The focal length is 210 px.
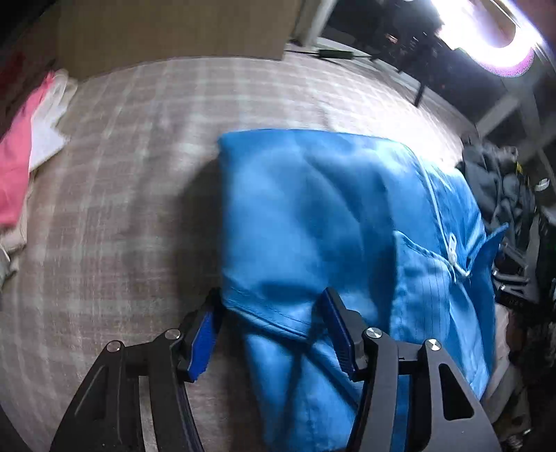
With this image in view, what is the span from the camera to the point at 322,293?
0.418 feet

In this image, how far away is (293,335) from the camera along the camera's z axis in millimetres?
111

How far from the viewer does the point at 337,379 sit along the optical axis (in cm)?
9.8

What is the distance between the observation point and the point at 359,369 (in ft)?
0.212

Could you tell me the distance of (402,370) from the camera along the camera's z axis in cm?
6.3

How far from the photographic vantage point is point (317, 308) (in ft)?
0.401
